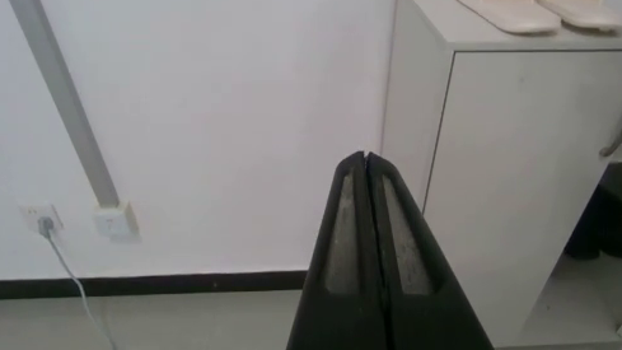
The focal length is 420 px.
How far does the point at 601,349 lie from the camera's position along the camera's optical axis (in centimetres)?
78.7

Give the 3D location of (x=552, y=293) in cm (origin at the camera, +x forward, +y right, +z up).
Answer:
(78.0, 47.7, -23.4)

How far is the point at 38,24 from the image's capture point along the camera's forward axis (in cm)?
56.7

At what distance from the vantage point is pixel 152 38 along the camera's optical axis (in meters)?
0.59

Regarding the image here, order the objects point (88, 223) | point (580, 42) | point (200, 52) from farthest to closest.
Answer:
1. point (88, 223)
2. point (200, 52)
3. point (580, 42)

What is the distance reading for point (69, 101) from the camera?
625 millimetres

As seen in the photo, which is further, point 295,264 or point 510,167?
point 295,264

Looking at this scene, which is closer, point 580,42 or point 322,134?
point 580,42

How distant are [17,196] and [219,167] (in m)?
0.35

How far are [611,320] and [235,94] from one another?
30.79 inches

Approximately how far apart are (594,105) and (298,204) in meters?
0.50

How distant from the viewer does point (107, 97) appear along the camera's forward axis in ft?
2.09

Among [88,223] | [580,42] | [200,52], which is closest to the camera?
[580,42]

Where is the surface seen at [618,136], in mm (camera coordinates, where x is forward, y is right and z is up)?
(433, 338, 42)

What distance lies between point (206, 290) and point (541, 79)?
742mm

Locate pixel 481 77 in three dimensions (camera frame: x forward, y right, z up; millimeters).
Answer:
(382, 160, 92)

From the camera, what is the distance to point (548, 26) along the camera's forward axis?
0.36 metres

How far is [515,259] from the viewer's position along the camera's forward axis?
55.9 cm

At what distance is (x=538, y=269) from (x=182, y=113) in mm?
588

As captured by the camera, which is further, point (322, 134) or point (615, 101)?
point (322, 134)

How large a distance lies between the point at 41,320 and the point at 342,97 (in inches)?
29.57

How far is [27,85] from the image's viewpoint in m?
0.62

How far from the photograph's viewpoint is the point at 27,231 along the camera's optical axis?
0.77 meters
